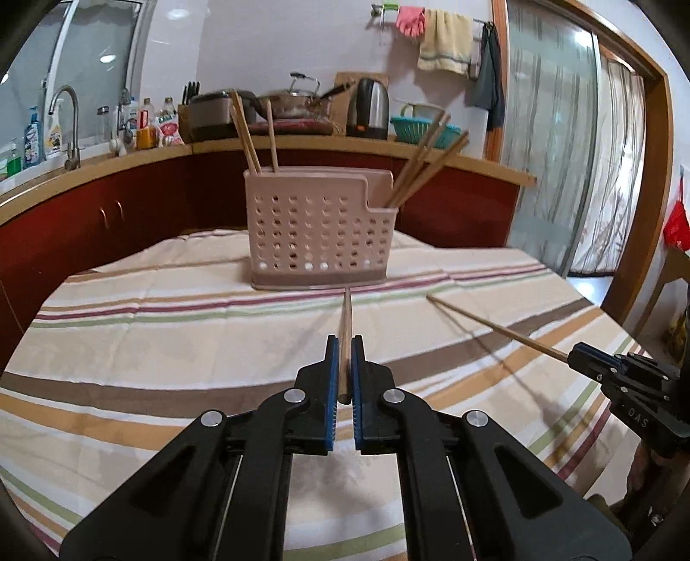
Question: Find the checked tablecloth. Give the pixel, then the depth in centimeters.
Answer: Not visible.

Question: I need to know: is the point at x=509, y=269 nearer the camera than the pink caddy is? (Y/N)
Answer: N.

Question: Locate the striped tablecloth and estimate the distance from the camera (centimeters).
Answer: x=173, y=328, 25.1 centimeters

